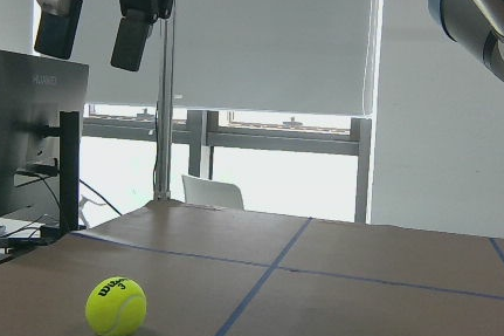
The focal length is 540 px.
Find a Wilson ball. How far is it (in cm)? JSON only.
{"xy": [117, 301], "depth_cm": 60.6}
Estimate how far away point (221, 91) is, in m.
2.73
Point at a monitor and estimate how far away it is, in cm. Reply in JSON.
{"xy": [13, 153], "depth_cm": 105.8}
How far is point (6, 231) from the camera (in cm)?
127.7
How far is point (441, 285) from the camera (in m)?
0.87
